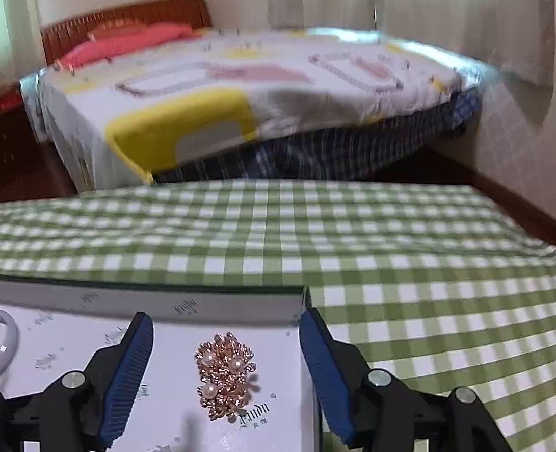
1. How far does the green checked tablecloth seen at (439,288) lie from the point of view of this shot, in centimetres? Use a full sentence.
The camera is separated from the green checked tablecloth seen at (439,288) by 22.1 cm.
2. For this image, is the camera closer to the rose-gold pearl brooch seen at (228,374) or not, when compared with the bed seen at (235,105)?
Yes
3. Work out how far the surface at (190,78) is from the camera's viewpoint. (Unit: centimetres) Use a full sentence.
In camera coordinates, the surface at (190,78) has a depth of 53.2 cm.
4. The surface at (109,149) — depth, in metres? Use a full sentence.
The z-distance from the camera to the surface at (109,149) is 0.339 m.
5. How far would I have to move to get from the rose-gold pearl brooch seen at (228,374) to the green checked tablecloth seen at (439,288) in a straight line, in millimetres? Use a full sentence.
The direct distance between the rose-gold pearl brooch seen at (228,374) and the green checked tablecloth seen at (439,288) works out to 171 mm.
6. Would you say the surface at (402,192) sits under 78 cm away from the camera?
Yes
